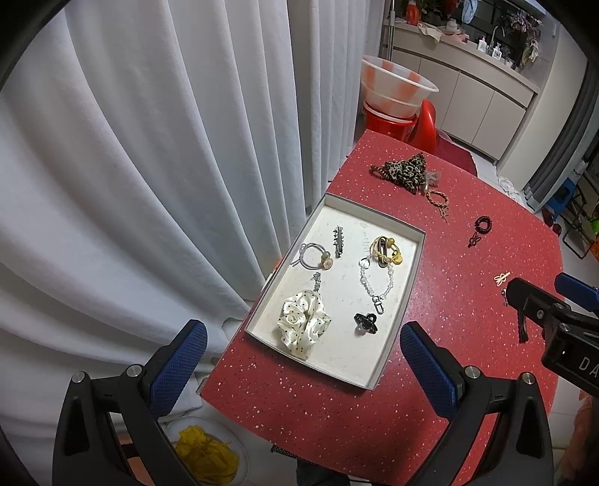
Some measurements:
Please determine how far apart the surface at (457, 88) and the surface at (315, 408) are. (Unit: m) 1.877 metres
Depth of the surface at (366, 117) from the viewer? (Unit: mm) 1144 millimetres
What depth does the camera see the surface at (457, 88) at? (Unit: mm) 1001 millimetres
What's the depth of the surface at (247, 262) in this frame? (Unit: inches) 25.0 inches
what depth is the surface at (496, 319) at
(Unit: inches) 12.8 inches
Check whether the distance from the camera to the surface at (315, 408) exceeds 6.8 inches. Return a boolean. true
